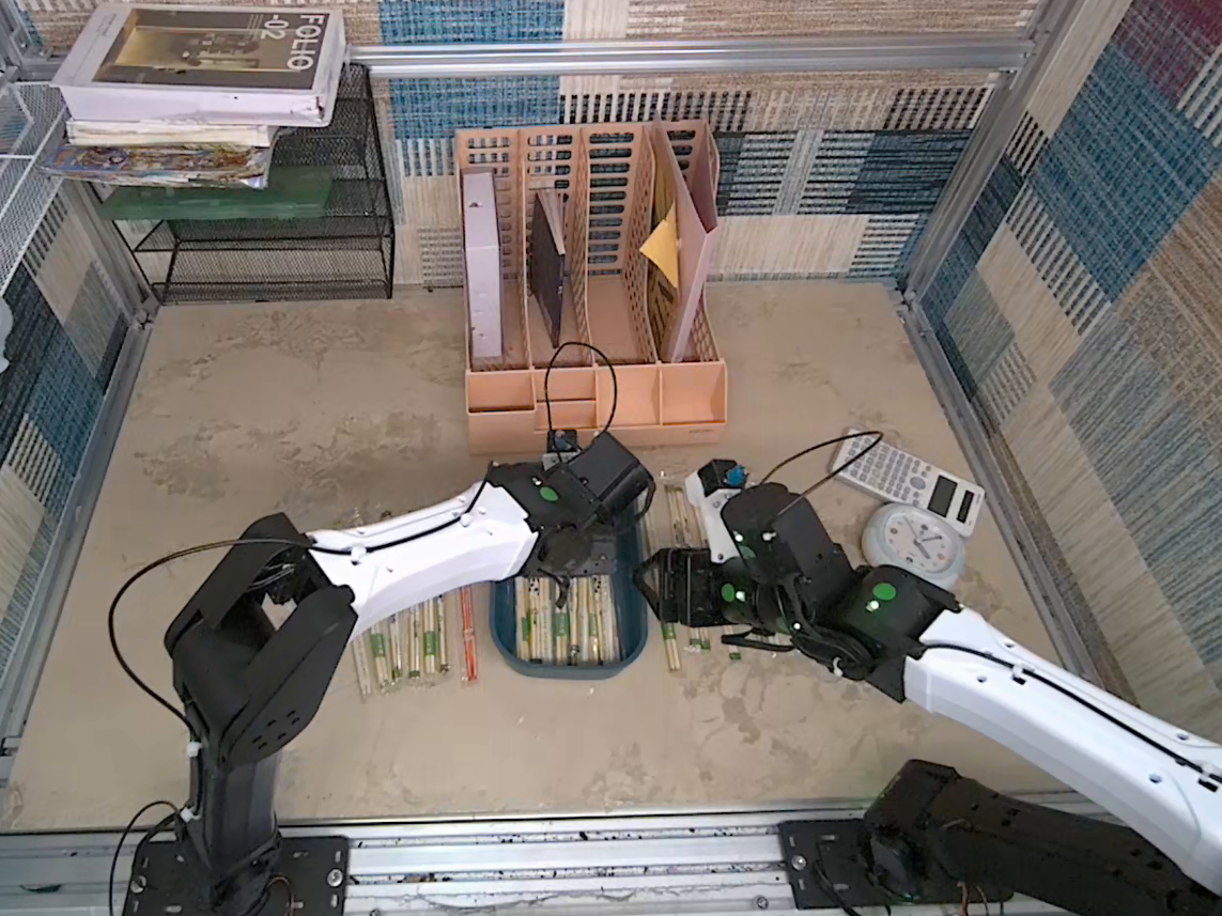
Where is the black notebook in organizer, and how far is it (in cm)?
(548, 280), 108.5 cm
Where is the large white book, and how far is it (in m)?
(221, 64), 0.850 m
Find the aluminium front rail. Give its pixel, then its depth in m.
(635, 876), 0.766 m
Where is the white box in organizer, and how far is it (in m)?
(480, 191), 1.076 m
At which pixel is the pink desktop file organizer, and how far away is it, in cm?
(585, 309), 119.1 cm
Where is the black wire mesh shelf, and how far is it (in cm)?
(347, 254), 122.1 cm
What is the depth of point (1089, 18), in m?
0.899
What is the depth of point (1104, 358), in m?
0.894
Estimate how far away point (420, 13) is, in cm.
93.6
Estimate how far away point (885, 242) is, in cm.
122.6
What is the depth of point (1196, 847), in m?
0.428
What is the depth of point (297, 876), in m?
0.750
